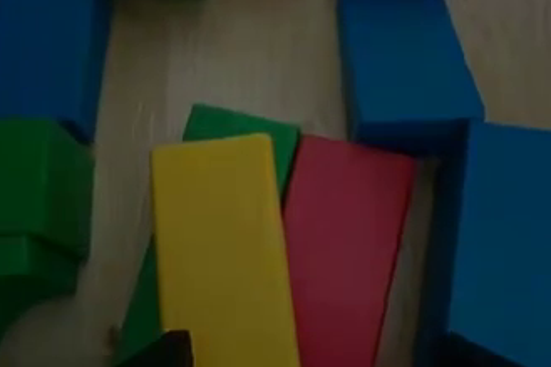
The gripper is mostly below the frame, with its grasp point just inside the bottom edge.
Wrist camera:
Query: Operator question: how far should I jog the arm left/right and up/down to center on the blue block @ (514, 247)? Give it in cm.
Result: right by 4.4 and up by 1.7
Query: Compared with the jaws, is the yellow block @ (226, 268) on the left or the right?
Result: left
Query: lateral/vertical alignment correction for the red block @ (345, 255)
Give it in cm.
Result: right by 0.9 and up by 1.0
Query: For alignment with the yellow block @ (226, 268), how much vertical motion in the tool frame does the gripper need? Give it in cm.
Result: up by 1.2
Query: Tell me the along-axis distance from the gripper's tips to the blue block @ (514, 247). Give it in cm.
Result: 1.6
Query: Looking down the gripper's axis, how far ahead of the tips is the yellow block @ (226, 268)? Give it in cm.
Result: 1.8
